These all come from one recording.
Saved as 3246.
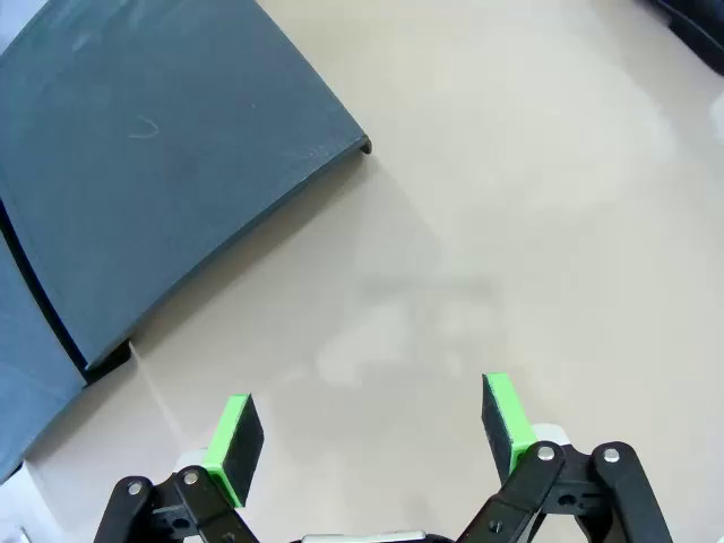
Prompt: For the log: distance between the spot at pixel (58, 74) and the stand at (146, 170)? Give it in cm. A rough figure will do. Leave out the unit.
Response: 11

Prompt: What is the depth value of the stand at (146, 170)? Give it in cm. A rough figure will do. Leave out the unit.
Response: 20

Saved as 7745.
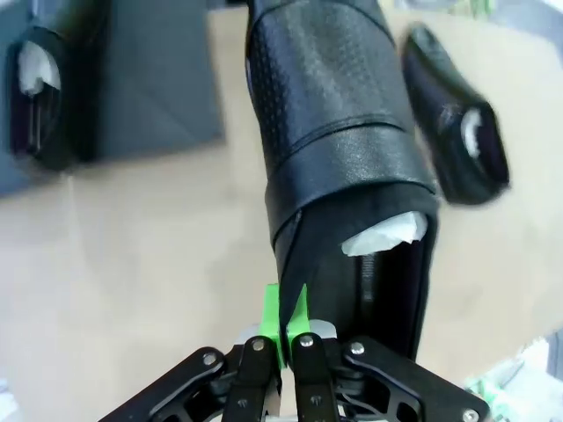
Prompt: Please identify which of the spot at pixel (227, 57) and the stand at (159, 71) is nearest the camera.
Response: stand at (159, 71)

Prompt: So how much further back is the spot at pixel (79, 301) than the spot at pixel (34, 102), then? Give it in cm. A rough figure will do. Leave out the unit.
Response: 12

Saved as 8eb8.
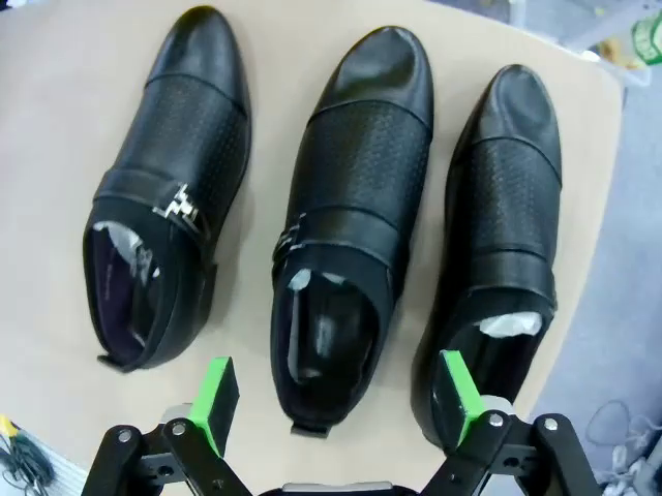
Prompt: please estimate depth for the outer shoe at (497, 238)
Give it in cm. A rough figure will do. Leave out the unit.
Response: 20

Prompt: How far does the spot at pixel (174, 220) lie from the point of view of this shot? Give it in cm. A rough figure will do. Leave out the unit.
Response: 21

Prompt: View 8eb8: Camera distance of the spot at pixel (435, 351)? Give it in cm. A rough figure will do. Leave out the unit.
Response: 21

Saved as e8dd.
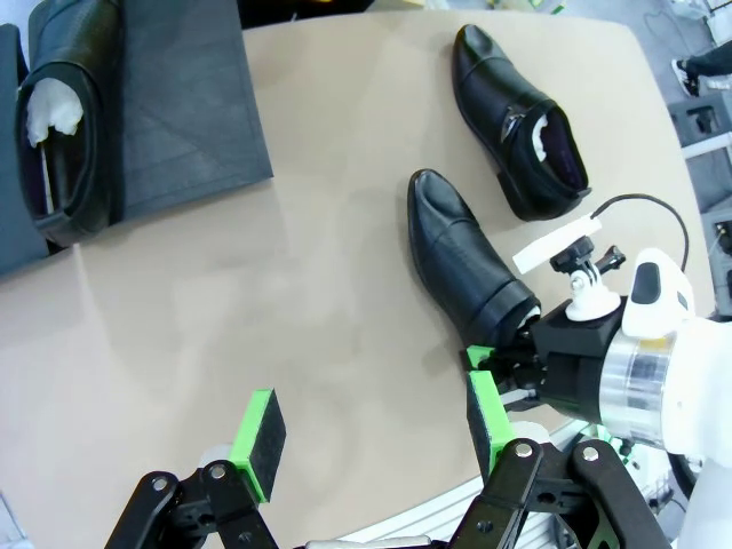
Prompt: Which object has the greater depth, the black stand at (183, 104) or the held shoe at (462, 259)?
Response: held shoe

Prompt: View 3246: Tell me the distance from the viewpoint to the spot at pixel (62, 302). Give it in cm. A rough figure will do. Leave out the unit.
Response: 21

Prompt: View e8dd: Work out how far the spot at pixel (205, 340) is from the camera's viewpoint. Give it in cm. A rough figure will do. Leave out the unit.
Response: 40

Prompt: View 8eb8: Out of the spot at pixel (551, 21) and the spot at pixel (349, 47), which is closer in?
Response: spot at pixel (349, 47)

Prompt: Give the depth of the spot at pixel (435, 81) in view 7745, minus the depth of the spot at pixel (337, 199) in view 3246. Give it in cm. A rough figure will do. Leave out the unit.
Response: 10

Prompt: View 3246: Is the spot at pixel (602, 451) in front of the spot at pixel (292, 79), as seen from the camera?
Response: Yes.

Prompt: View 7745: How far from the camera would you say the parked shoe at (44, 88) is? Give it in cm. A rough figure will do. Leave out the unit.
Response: 24

